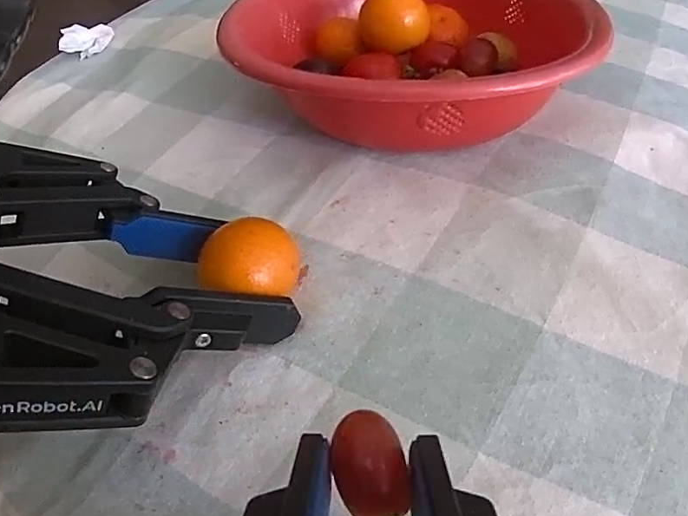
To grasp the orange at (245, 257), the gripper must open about 0.04 meters.
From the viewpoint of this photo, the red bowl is 0.24 meters away.
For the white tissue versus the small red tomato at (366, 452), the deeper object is the white tissue.
